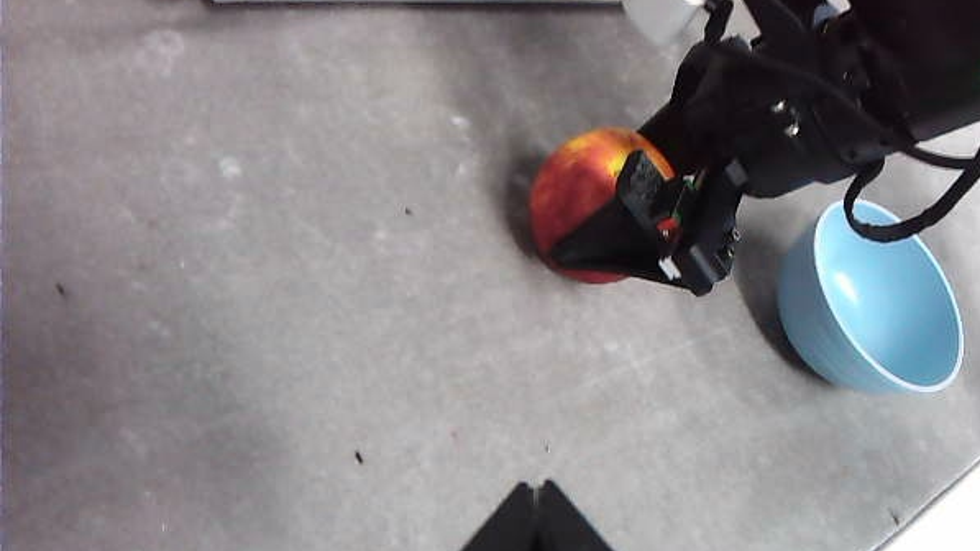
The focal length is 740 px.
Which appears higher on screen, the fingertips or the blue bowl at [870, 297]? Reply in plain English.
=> In the frame, the blue bowl at [870, 297] appears higher than the fingertips.
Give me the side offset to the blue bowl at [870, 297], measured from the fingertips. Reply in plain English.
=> To line the gripper up with the blue bowl, it needs to move 21.9 cm right.
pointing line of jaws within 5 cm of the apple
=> Yes
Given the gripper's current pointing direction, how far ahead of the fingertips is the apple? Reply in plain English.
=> Only counting the approach direction, the apple is forward of the fingertip plane by 25.0 cm.
